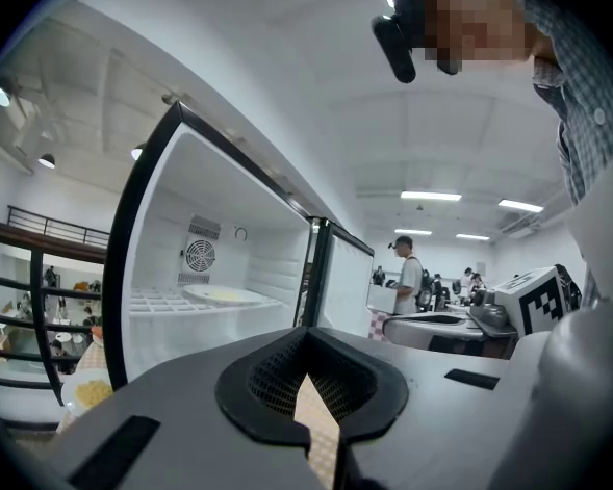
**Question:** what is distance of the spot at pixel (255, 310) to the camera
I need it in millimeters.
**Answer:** 458

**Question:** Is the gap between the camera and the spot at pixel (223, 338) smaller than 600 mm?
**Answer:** yes

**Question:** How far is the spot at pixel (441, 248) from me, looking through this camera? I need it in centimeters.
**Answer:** 443.6

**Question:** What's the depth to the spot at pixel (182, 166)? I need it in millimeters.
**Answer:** 191

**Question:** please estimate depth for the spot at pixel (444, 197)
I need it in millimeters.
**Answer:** 2494

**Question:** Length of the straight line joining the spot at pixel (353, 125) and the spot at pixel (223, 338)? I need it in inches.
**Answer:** 127.9

